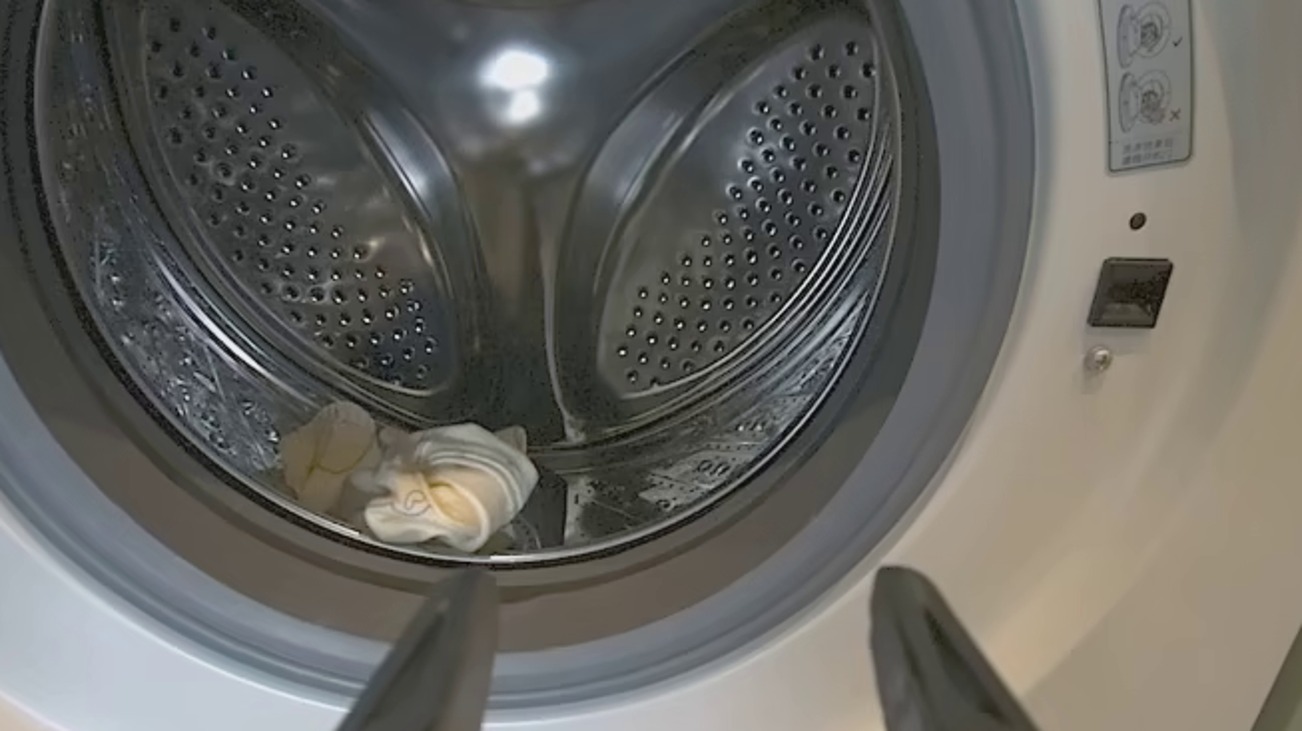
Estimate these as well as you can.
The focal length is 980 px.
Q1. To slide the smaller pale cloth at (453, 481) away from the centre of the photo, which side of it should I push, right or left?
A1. right

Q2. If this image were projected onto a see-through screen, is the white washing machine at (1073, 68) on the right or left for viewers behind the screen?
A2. left

